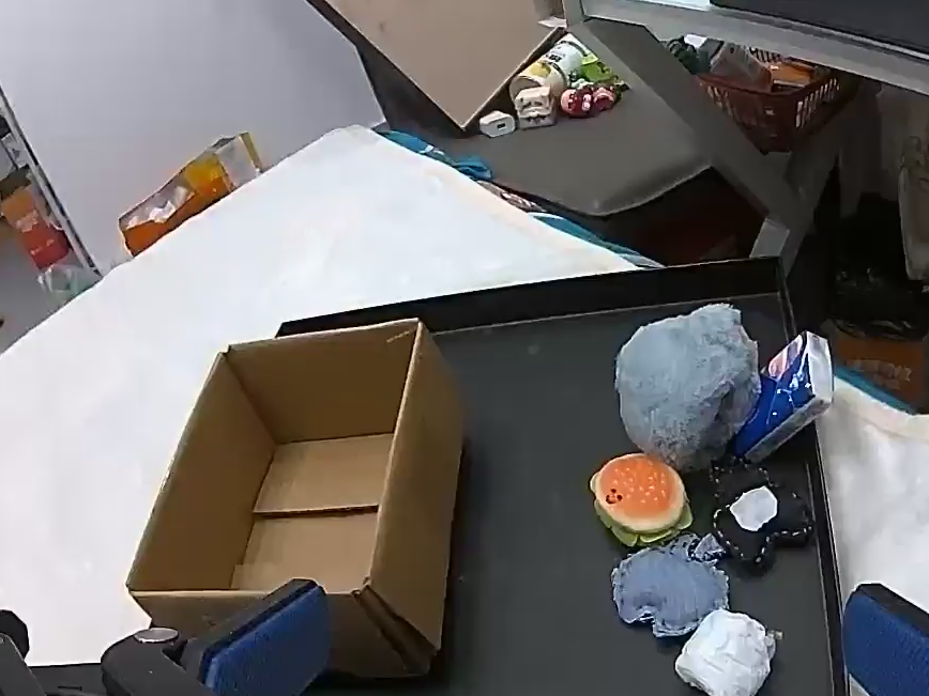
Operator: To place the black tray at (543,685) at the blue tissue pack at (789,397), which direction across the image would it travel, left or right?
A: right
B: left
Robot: A: right
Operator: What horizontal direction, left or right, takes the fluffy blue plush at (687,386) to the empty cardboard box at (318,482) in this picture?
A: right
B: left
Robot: B: left
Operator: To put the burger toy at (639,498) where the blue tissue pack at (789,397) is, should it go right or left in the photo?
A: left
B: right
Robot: B: right
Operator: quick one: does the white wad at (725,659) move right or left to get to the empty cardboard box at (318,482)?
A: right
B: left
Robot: B: left
